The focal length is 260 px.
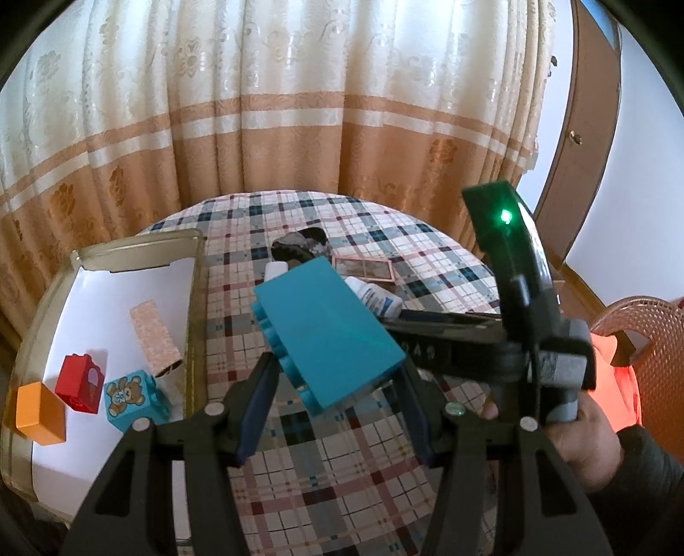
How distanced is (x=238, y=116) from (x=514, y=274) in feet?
1.538

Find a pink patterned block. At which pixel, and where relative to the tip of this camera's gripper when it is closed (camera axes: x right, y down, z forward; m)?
(155, 338), offset (-0.126, -0.002, 0.022)

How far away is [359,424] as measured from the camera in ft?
0.575

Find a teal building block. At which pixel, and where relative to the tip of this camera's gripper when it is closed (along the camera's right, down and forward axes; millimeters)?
[325, 329], offset (-3, -21, -29)

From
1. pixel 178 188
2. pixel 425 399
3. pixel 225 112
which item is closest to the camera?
pixel 425 399

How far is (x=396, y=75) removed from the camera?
16.69 inches

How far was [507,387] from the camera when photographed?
98 millimetres

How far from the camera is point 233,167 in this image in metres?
0.423

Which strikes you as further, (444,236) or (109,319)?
(444,236)

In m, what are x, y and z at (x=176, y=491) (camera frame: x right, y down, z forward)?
(-0.104, 0.131, 0.111)

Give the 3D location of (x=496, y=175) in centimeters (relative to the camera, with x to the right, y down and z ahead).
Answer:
(46.9, -33.7, 59.2)

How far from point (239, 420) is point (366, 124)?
1.740ft

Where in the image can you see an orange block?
(40, 412)

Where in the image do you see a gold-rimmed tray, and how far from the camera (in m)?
(141, 252), 0.247 m

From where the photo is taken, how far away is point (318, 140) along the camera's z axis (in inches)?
16.28

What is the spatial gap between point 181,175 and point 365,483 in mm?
549

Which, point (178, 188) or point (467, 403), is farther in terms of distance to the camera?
point (178, 188)

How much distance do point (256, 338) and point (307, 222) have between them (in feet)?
0.678

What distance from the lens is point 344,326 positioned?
0.101 metres

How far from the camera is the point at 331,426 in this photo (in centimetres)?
17.4

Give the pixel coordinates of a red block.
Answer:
(81, 382)

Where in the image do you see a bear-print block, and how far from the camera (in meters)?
(128, 395), 0.124 meters

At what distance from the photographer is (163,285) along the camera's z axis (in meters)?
0.245
